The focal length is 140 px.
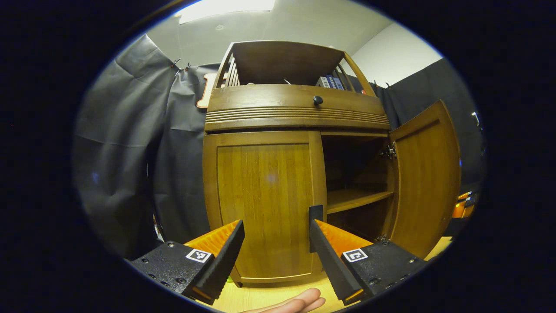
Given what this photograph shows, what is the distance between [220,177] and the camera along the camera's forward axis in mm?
268

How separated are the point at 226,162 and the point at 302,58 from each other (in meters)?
0.733

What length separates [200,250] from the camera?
66 mm

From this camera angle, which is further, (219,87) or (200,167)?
(200,167)

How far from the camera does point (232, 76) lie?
0.535 m

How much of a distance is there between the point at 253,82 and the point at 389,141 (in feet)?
2.733

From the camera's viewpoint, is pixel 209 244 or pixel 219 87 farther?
pixel 219 87

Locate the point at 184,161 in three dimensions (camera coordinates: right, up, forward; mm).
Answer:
(-456, -16, 575)

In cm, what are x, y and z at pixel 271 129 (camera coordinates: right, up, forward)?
(-1.4, 7.2, 30.0)

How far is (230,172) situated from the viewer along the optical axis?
0.272 metres

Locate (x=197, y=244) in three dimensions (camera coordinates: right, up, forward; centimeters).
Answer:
(-6.6, -8.0, 7.9)

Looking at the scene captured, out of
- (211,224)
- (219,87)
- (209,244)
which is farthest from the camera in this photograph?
(219,87)

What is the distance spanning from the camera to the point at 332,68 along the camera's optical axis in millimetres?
618

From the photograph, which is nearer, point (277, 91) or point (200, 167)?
point (277, 91)

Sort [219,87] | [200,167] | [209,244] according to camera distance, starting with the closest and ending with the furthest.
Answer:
[209,244], [219,87], [200,167]

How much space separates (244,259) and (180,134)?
0.665 m

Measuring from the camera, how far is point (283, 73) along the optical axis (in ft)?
2.284

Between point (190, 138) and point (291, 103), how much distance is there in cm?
57.4

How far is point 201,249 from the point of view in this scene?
0.238 ft

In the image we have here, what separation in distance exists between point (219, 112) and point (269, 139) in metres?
0.141

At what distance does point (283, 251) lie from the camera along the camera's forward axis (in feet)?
0.857

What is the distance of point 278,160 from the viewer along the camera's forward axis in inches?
11.32

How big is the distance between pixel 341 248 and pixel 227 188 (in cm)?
24.2
